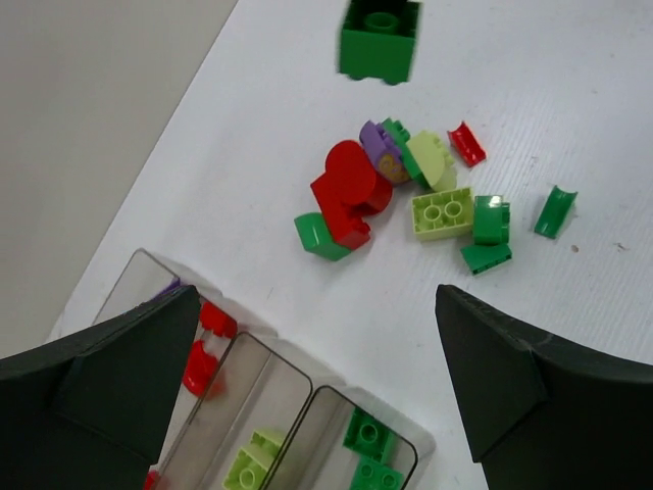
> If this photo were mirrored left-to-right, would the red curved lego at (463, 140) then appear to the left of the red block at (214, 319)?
yes
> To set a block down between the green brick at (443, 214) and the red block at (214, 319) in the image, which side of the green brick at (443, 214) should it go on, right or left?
left
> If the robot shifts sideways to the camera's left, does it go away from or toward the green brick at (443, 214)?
away from
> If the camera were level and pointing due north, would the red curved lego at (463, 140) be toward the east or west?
east
